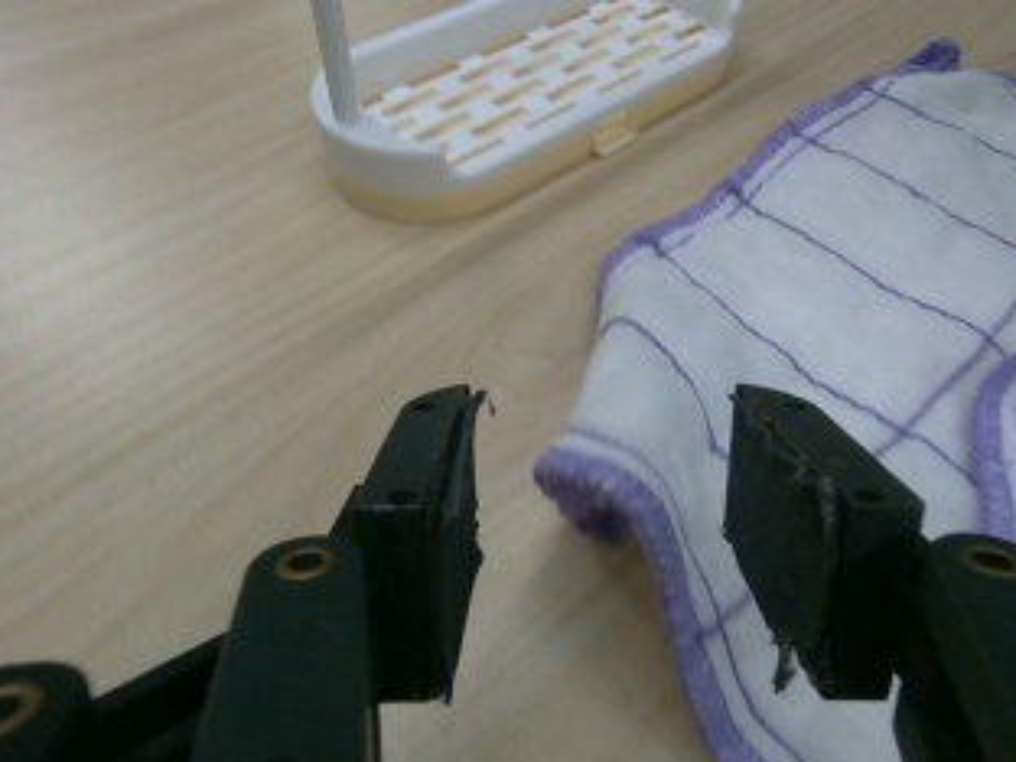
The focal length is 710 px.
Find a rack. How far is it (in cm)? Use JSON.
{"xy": [506, 96], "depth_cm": 23.3}
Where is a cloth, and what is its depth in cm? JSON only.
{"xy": [900, 294], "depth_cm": 20.3}
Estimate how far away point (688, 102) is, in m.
0.253
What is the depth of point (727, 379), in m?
0.178
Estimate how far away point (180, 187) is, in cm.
22.0
